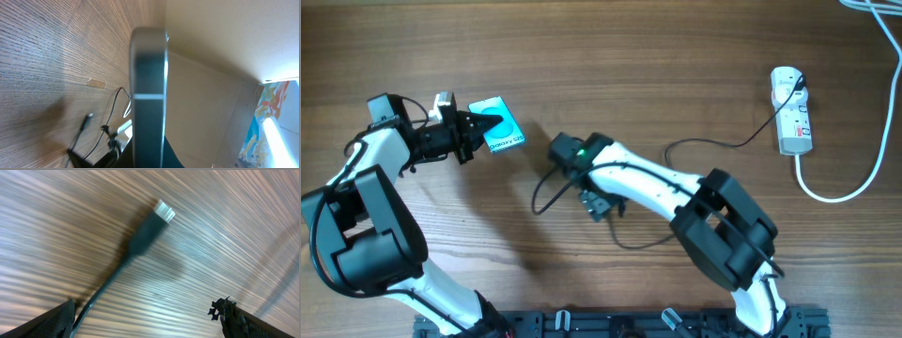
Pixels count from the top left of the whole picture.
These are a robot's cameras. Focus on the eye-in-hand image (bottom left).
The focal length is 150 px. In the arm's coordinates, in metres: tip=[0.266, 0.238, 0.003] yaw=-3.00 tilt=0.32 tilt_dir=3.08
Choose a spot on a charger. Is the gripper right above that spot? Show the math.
Charger: pixel (142, 235)
Where the gripper would land: (141, 293)
Error right in the picture ≈ 0.000 m
Error up in the picture ≈ 0.044 m
Picture right, in the arm's axes = (cos(yaw), sin(yaw)) = (cos(-3.00), sin(-3.00)) = (-0.990, -0.141)
Picture up, in the arm's axes = (-sin(yaw), cos(yaw)) = (0.141, -0.990)
Move = error right × picture right + error up × picture up = 0.000 × (-0.990, -0.141) + 0.044 × (0.141, -0.990) = (0.006, -0.044) m
Target = tip + move = (0.266, 0.238) + (0.006, -0.044) = (0.272, 0.194) m
Distance to move = √(0.006² + (-0.044)²) = 0.044 m
Lined up (within 0.02 m)? 0.044 ≥ 0.02, so no
